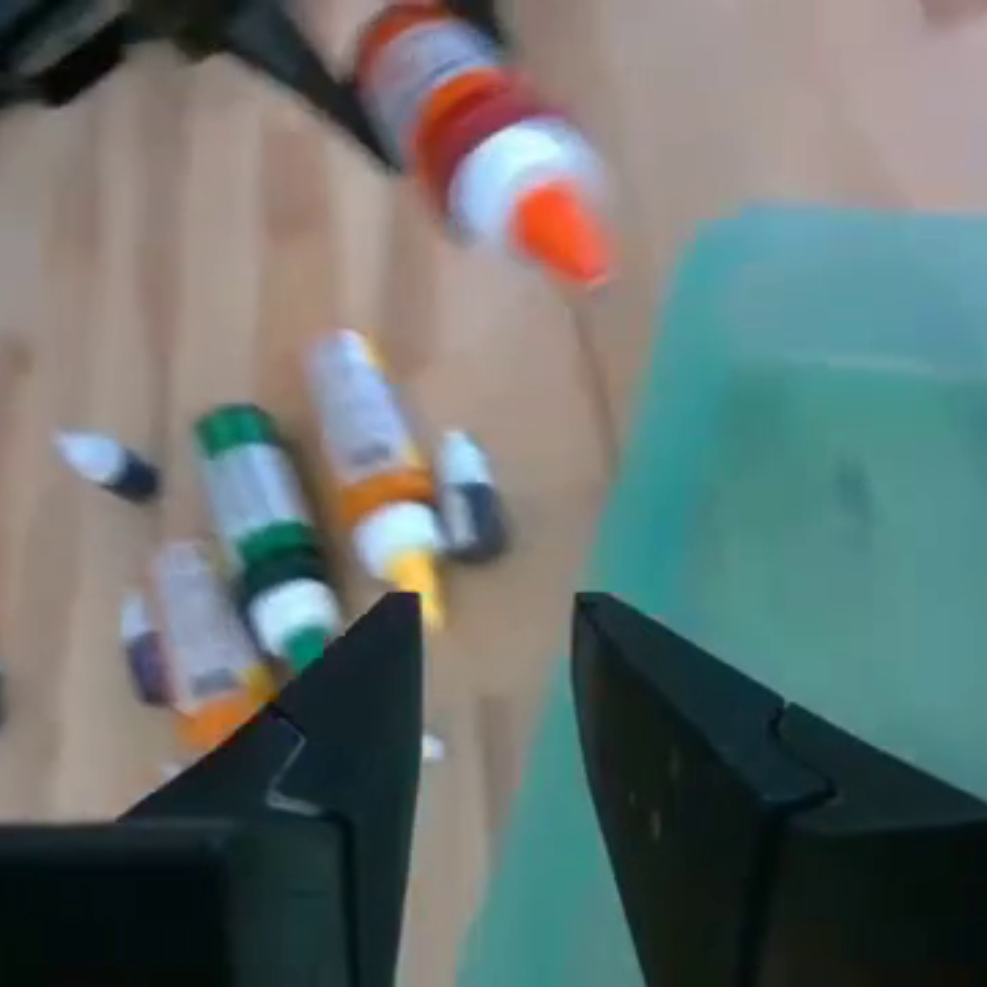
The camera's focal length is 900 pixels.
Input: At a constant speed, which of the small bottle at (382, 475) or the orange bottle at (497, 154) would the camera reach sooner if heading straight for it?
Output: the orange bottle
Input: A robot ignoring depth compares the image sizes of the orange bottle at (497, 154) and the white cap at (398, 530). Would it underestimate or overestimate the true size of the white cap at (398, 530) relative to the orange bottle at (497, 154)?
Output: underestimate
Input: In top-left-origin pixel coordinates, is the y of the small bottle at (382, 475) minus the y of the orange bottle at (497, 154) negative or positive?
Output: positive
